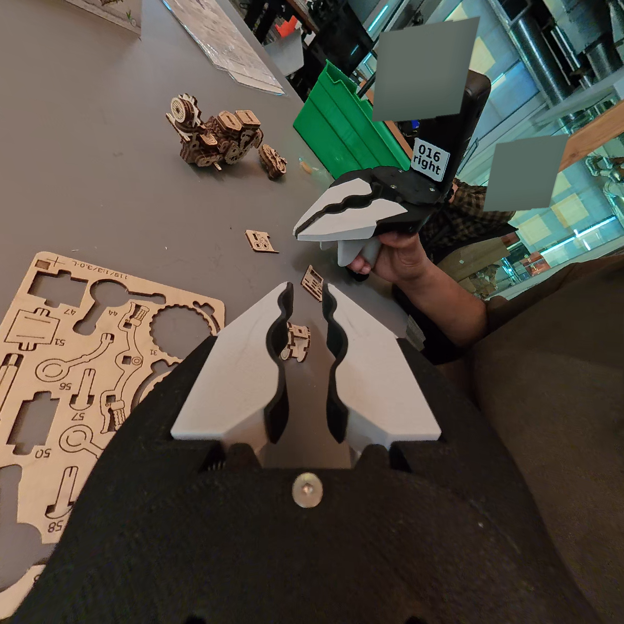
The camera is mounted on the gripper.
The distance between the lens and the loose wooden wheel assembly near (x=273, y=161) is 12.1 inches.
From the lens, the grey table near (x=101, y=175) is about 6.4 inches away.
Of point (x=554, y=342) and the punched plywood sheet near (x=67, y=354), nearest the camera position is the punched plywood sheet near (x=67, y=354).
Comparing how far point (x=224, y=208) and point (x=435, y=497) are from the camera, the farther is point (x=224, y=208).
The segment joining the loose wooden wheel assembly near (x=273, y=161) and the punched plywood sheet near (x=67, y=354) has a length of 11.1 inches.
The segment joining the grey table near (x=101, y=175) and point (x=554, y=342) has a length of 15.2 inches.
